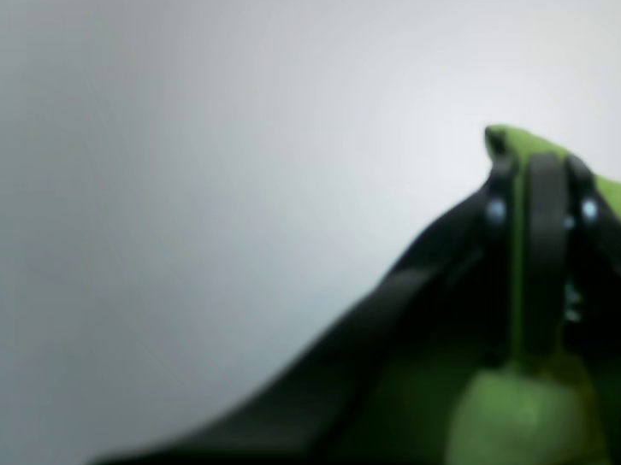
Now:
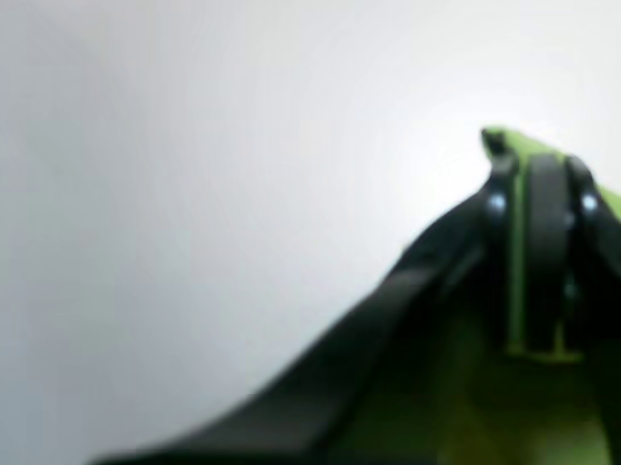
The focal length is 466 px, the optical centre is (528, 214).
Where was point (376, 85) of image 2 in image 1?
[320, 115]
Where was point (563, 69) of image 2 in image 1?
[594, 87]
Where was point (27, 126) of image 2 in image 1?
out of view
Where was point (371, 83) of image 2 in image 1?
[312, 112]
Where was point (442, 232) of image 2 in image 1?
on the gripper
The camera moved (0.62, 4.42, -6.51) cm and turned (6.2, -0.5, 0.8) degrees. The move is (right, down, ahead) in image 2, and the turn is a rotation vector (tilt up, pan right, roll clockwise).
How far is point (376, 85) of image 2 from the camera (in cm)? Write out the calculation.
Same point in image 1: (320, 115)
Lens distortion: small
Corrected for the turn = (320, 115) rotated by (-6.2, 0.5, -0.8) degrees = (327, 170)
Disparity in y = 170 - 85 = 85 px
Pixels from centre = 170 - 214 = -44 px
Depth = (focal length * move down - pixels from centre * move ahead) / disparity = (466 * 4.42 - (-44) * (-6.51)) / 85 = (2059.72 - 286.44) / 85 = 1773.28 / 85 = 20.9 cm
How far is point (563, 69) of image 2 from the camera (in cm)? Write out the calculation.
Same point in image 1: (594, 87)
Lens distortion: small
Corrected for the turn = (594, 87) rotated by (-6.2, 0.5, -0.8) degrees = (595, 139)
Disparity in y = 139 - 69 = 70 px
Pixels from centre = 139 - 214 = -75 px
Depth = (focal length * move down - pixels from centre * move ahead) / disparity = (466 * 4.42 - (-75) * (-6.51)) / 70 = (2059.72 - 488.25) / 70 = 1571.47 / 70 = 22.4 cm
